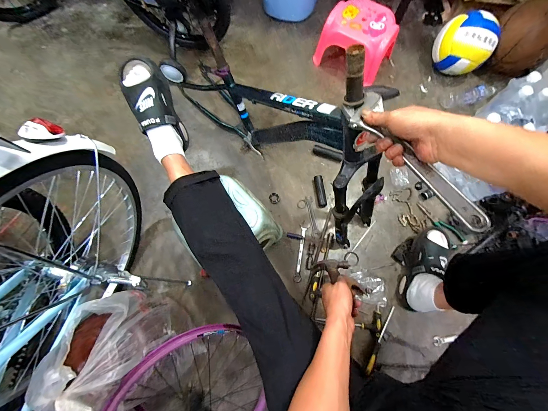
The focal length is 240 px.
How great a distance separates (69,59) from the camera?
1.107m

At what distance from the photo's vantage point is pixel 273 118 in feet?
3.143

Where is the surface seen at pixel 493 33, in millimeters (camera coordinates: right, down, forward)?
(762, -599, 831)

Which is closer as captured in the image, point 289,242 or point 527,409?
point 527,409

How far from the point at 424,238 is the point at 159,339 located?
0.796 metres

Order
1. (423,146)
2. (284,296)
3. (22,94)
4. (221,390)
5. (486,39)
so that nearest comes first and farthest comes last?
1. (423,146)
2. (284,296)
3. (221,390)
4. (486,39)
5. (22,94)

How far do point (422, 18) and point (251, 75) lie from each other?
0.871m

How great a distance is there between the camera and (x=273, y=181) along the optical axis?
36.45 inches

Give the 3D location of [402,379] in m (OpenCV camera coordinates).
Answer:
(0.384, 0.518, 0.714)

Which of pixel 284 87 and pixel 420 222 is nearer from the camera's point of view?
pixel 420 222

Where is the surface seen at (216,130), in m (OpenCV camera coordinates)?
(-0.240, -0.312, 0.992)

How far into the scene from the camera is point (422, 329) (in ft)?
2.496

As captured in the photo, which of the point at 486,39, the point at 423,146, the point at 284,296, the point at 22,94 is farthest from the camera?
the point at 22,94

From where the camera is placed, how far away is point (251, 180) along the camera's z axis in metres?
0.924

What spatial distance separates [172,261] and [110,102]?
0.748 metres

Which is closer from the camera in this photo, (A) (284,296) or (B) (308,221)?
(A) (284,296)

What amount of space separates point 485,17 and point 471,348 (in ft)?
3.548

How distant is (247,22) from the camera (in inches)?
43.94

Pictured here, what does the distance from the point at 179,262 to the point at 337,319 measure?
59.7 cm

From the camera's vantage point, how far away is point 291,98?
1.873 feet

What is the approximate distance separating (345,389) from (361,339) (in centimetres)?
41.4

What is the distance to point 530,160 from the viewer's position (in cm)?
23.1

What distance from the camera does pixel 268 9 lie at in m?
1.108
